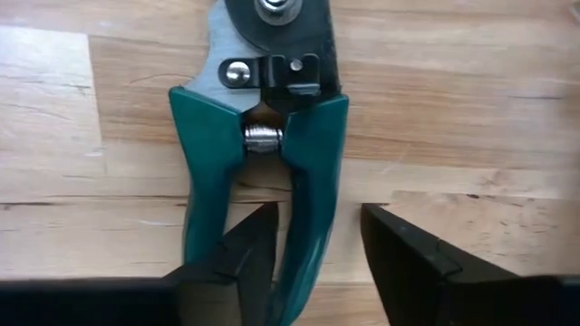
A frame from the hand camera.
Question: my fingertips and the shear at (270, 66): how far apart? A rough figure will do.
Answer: The shear at (270, 66) sits 6 cm from the gripper's fingertips.

